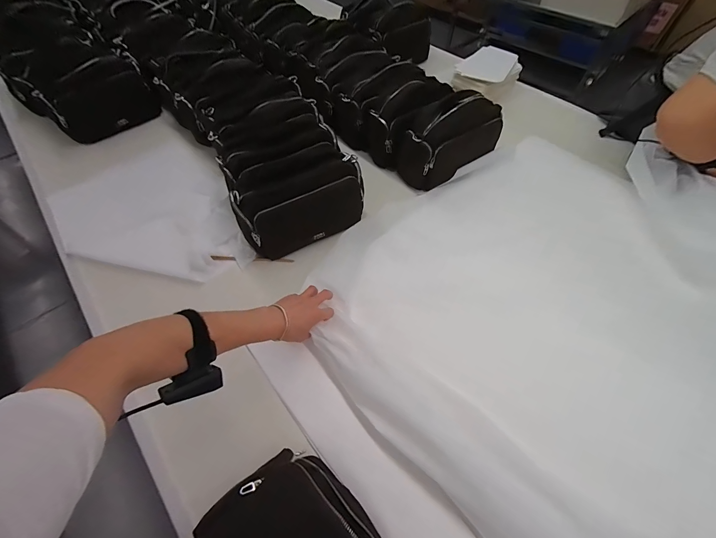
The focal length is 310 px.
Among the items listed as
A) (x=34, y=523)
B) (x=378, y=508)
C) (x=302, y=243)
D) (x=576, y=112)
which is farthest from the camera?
(x=576, y=112)

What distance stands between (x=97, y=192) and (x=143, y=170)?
0.11 meters

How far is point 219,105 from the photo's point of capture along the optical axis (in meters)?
0.75

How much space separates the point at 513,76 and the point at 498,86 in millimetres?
87

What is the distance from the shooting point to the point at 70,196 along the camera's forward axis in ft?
2.41

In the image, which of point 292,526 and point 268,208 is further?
point 268,208

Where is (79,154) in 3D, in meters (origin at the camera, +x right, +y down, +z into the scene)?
(-0.764, -0.313, 0.839)

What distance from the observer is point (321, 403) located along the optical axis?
19.95 inches

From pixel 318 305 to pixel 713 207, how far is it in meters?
0.84

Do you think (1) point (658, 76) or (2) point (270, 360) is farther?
(1) point (658, 76)

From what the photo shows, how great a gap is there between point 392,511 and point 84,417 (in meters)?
0.42

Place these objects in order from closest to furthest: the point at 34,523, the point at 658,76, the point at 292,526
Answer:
the point at 34,523 → the point at 292,526 → the point at 658,76

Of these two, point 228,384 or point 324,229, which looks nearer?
point 228,384

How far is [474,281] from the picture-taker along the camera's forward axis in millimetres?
672

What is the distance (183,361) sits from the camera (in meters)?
0.35

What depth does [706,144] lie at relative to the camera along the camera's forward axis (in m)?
0.64

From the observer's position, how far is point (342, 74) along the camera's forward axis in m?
0.85

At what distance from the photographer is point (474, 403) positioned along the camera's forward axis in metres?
0.52

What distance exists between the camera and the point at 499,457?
18.67 inches

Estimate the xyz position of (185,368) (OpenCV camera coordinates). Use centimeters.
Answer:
(-20.0, 11.5, 35.5)

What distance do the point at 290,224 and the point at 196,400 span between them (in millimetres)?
347

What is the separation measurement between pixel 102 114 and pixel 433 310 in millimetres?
1040

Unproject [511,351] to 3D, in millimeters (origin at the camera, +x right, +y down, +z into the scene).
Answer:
(295, 159, 588)
